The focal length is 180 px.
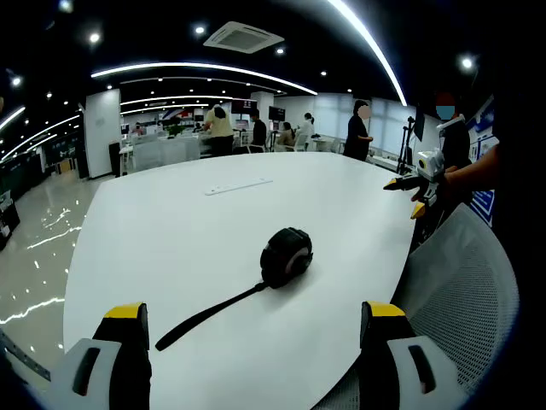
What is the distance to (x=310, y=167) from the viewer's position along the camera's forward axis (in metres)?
0.984

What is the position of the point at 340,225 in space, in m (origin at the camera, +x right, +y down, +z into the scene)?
(0.200, 0.024, 0.445)

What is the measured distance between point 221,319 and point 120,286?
0.198 meters

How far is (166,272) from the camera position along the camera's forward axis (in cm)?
28.1

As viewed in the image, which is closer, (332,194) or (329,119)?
(332,194)

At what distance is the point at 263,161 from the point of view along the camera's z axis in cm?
106.4

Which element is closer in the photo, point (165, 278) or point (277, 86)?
point (165, 278)

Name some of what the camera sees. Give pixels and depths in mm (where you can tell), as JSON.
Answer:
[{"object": "mesh chair", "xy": [465, 291]}, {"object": "tape measure", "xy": [286, 254], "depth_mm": 250}, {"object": "white bench", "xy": [171, 231], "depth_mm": 388}]

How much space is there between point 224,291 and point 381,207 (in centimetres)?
59.8

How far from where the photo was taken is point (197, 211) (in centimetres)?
48.0

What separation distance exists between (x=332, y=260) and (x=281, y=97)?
8014 mm

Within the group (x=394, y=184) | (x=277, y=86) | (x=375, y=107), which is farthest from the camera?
(x=277, y=86)

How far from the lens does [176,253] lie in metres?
0.326

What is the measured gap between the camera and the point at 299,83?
4.984 meters

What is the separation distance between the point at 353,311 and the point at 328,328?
0.053m

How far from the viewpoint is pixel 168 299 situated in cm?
23.3

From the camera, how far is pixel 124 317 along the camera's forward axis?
7.0cm

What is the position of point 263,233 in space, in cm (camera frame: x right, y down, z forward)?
(-0.3, 3.8, 40.4)
